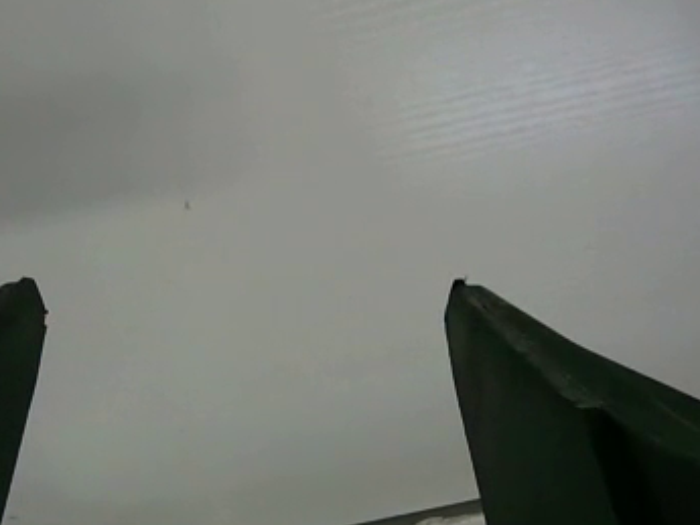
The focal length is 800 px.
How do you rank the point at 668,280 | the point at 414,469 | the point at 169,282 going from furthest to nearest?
the point at 414,469 > the point at 668,280 > the point at 169,282

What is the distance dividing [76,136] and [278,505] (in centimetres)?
22.4

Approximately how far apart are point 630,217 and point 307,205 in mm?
146

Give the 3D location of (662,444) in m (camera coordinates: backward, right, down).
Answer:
(-0.075, 0.028, 0.016)

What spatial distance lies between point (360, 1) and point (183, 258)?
127 millimetres

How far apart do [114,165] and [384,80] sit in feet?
0.36

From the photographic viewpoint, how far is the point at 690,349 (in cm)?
41.5

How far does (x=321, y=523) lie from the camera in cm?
43.3

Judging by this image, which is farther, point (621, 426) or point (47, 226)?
point (47, 226)

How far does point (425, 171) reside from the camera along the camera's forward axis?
0.33 m

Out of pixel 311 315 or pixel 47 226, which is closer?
pixel 47 226

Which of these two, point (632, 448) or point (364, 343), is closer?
point (632, 448)

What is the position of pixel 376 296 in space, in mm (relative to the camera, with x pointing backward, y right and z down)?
(-360, 11, 15)

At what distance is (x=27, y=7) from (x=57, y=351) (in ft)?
0.50

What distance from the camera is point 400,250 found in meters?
0.35

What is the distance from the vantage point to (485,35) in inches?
11.97

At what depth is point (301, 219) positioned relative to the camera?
33.1 cm

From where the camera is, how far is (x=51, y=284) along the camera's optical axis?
324 mm

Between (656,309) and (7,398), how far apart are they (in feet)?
1.10

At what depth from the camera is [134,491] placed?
1.296 feet

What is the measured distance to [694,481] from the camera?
0.07 metres

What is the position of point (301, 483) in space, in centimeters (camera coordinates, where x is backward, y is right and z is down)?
(-41.4, -2.6, 11.2)

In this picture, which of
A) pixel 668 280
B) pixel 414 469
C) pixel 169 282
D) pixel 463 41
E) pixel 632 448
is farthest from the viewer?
pixel 414 469
